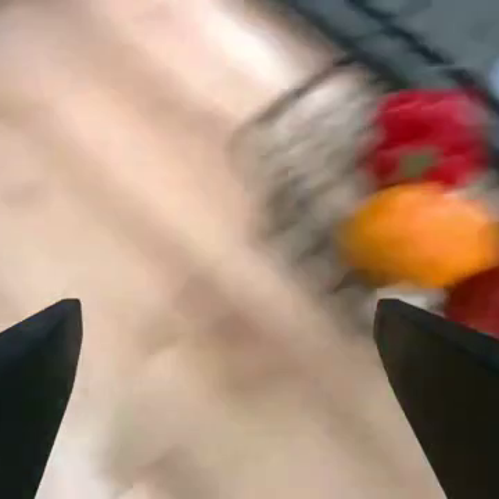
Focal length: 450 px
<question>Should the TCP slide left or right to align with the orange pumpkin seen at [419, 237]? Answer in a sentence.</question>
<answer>Relative to my fingers, the orange pumpkin seen at [419, 237] is on my right.</answer>
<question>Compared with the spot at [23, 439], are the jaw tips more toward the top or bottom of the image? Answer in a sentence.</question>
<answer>The jaw tips are closer to the top edge than the spot at [23, 439].</answer>
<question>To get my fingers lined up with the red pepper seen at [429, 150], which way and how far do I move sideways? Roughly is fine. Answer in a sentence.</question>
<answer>To line the gripper up with the red pepper seen at [429, 150], it needs to move 14cm to the right.</answer>
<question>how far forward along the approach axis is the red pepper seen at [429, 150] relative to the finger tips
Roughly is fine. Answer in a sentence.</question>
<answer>Along the gripper's pointing direction, the red pepper seen at [429, 150] lies ahead of the fingertips by 19cm.</answer>
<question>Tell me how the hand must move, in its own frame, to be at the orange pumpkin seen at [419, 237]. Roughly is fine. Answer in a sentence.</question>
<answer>In the end effector's own frame, reaching the orange pumpkin seen at [419, 237] takes a move of 12cm to the right, 3cm down and 16cm forward.</answer>
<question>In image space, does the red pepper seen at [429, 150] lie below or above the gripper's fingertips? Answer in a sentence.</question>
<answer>The red pepper seen at [429, 150] appears above the gripper's fingertips in the photo.</answer>
